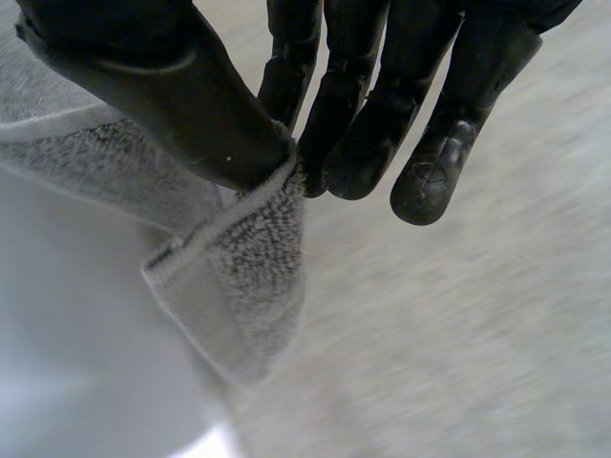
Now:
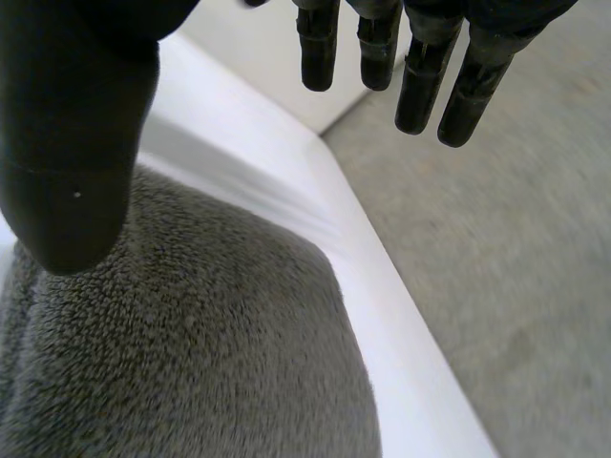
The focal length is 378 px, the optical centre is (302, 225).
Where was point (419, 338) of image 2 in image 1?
[110, 230]
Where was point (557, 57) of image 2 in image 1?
out of view
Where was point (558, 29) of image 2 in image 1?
out of view
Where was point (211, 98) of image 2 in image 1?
out of view
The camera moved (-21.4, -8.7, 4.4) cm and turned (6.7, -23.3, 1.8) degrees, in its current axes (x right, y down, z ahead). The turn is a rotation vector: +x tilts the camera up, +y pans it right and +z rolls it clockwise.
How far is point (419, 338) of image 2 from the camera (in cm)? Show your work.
Same point in image 1: (110, 230)
Lens distortion: small
With the camera's turn undone = (110, 230) rotated by (-6.7, 23.3, -1.8) degrees = (278, 275)
Parallax in x = 278 - 419 = -141 px
Pixels from centre = 278 - 302 = -24 px
Depth = (focal length * move right - pixels from centre * move ahead) / parallax = (378 * (-21.4) - (-24) * 4.4) / (-141) = (-8089.2 - (-105.6)) / (-141) = -7983.6 / (-141) = 56.6 cm
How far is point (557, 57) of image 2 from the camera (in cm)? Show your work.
Same point in image 1: out of view, so can't triangulate
Depth ≈ 60.8 cm
